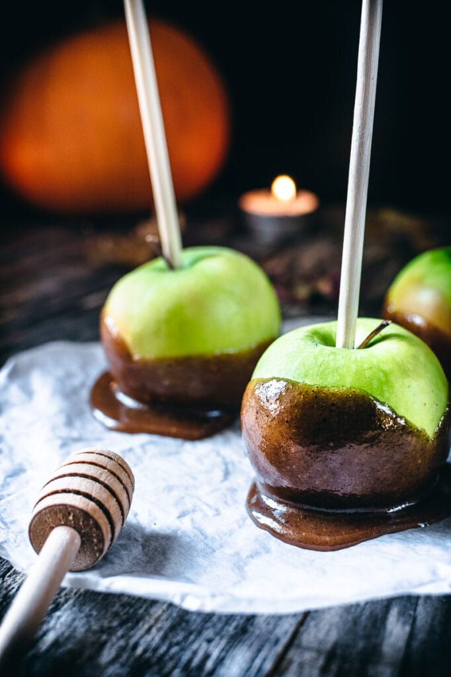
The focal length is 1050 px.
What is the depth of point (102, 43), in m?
0.574
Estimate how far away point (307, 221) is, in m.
0.582
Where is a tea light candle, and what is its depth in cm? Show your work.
Location: (278, 209)
Opposite edges: (244, 217), (318, 199)
Apparent size = sqrt((318 - 244)**2 + (217 - 199)**2) = 76 px
Actual size ~ 4.2 cm
Distance = focal length * actual size / apparent size = 1050 * 4.2 / 76 = 58.0 cm
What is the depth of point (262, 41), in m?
0.612
